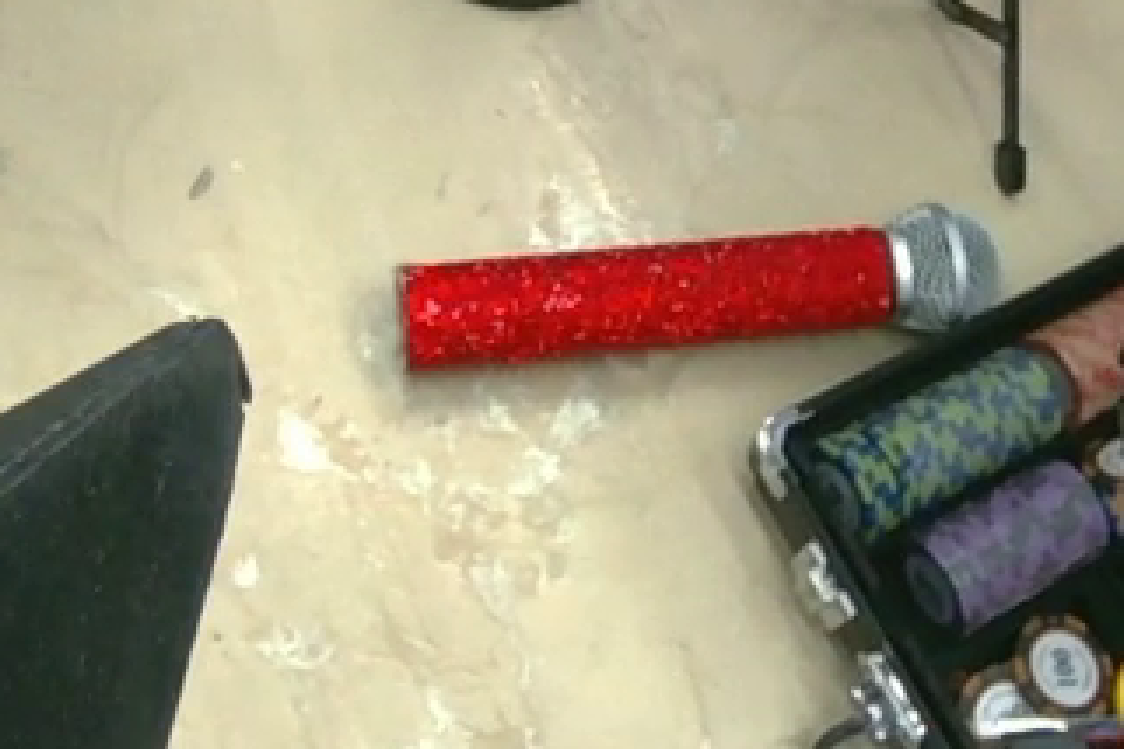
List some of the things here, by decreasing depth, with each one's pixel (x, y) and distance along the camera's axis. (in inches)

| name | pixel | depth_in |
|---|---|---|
| red glitter microphone | [933, 267] | 22.6 |
| poker chip | [1059, 666] | 21.2 |

